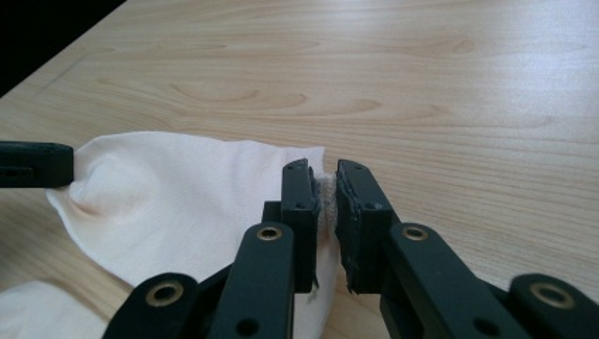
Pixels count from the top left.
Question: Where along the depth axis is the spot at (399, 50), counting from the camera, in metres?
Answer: 0.211 metres

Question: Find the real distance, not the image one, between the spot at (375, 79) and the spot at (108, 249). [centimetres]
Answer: 18.6 centimetres

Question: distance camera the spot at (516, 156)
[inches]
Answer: 5.5 inches

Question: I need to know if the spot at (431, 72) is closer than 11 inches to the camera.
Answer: yes

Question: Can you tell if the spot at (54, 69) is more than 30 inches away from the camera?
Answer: no

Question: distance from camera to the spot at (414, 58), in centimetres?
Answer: 20.0 centimetres

